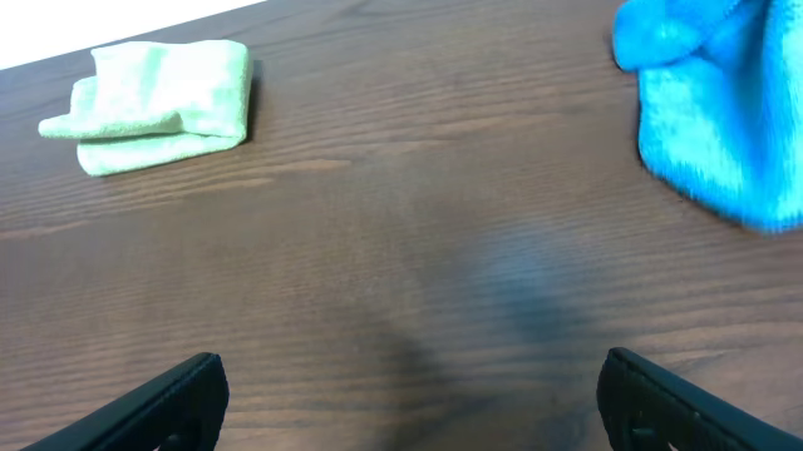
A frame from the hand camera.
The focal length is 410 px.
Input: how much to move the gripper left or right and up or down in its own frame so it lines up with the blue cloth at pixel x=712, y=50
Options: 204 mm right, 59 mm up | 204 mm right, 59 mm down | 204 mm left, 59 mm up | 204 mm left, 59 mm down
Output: 204 mm right, 59 mm up
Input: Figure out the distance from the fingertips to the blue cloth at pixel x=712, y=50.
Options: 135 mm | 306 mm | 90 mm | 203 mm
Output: 306 mm
